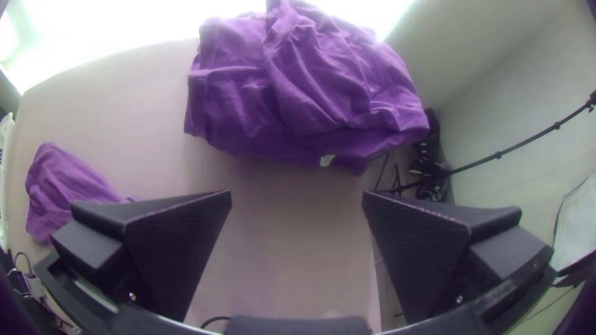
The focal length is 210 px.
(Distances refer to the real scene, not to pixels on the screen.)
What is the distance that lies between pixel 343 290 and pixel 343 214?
0.15m

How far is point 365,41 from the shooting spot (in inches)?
11.61

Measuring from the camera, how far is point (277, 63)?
218mm

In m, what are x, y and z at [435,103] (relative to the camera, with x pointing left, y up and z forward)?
(-1.008, 0.288, 1.324)

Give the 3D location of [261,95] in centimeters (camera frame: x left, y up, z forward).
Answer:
(4.0, 5.0, 22.3)

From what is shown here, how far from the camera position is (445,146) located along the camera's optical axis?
57.37 inches

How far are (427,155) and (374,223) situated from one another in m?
1.68

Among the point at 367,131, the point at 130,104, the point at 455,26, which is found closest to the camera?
the point at 367,131

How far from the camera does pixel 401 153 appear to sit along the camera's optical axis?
154.3cm

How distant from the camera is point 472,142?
3.856ft

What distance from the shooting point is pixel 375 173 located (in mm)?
1427

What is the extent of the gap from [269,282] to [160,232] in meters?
0.34

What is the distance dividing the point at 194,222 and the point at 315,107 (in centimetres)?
19.0

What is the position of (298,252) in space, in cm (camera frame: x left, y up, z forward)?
(0.1, -19.5, 34.1)

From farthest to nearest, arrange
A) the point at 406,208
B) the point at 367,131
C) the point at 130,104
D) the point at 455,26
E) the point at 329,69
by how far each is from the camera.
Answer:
the point at 455,26, the point at 130,104, the point at 367,131, the point at 329,69, the point at 406,208

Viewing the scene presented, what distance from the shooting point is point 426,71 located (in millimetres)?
965

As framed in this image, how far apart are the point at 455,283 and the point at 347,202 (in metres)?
0.37

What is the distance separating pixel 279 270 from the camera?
0.32 metres

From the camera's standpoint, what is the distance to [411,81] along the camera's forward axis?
293 mm

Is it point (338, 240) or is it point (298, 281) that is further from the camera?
point (338, 240)

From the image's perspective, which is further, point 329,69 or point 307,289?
point 307,289

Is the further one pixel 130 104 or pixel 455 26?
pixel 455 26

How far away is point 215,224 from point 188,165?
12.14 inches
